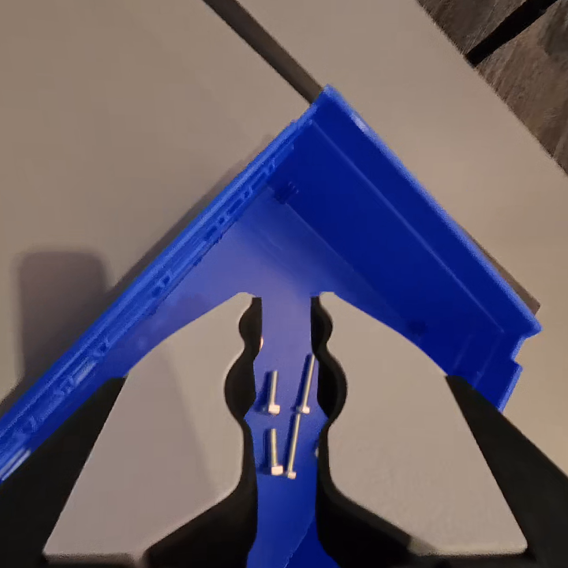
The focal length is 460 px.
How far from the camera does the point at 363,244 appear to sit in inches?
13.87

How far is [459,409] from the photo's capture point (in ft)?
0.28

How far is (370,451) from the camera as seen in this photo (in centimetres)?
7.7

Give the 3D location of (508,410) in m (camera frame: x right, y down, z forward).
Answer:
(0.213, 0.121, 0.426)

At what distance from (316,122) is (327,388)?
0.23 metres

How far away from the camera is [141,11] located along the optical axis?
1.158 ft

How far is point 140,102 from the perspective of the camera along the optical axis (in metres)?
0.34

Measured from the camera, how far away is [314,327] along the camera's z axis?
123 millimetres

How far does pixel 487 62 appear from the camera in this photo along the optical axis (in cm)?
164.9

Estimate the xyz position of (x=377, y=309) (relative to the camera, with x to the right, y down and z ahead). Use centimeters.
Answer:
(7.8, 2.3, 38.4)

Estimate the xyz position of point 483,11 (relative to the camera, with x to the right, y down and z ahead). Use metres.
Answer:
(0.695, -0.932, 1.693)

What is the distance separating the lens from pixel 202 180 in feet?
1.14

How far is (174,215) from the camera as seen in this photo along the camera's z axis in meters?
0.33
